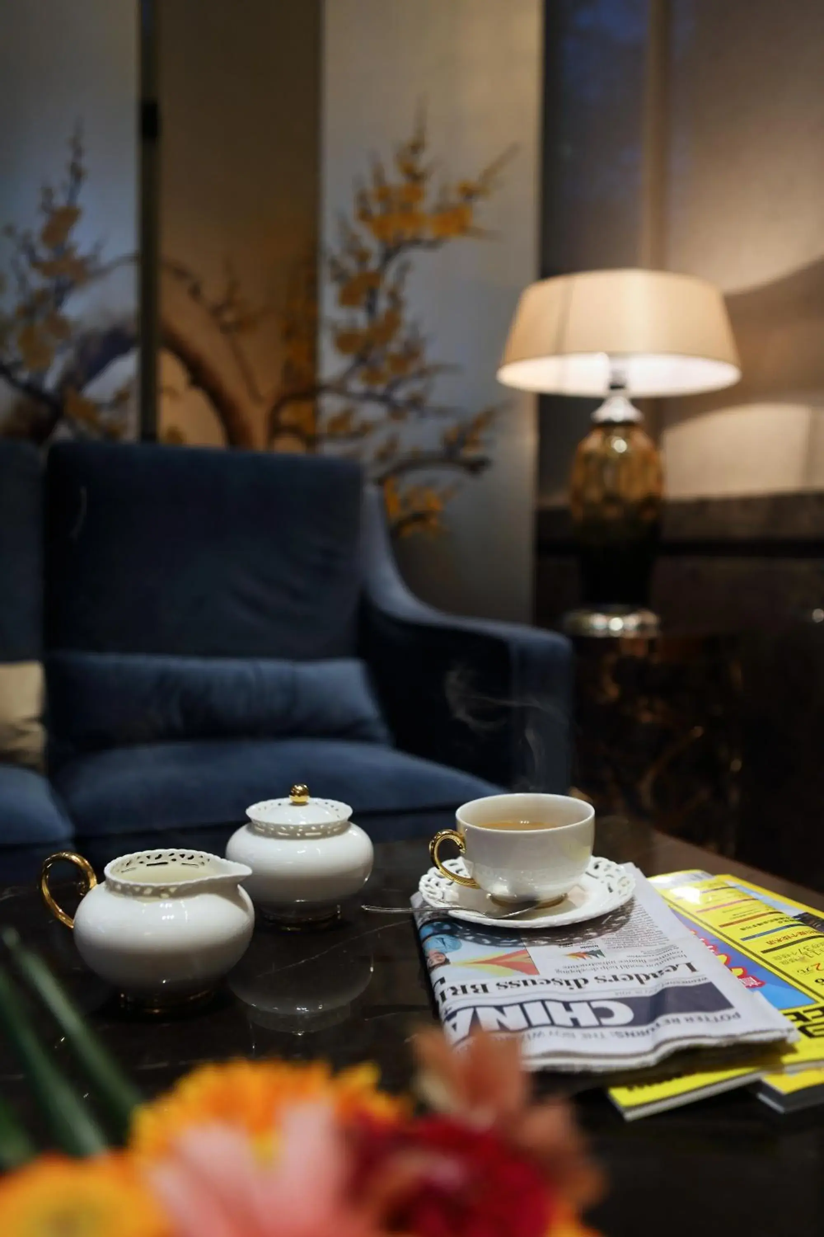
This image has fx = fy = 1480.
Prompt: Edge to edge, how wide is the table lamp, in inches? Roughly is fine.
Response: 15 in

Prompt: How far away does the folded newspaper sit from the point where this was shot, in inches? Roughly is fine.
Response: 38 in

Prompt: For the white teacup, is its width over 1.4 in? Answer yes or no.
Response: Yes

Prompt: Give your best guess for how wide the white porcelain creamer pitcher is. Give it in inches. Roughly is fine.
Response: 5 in

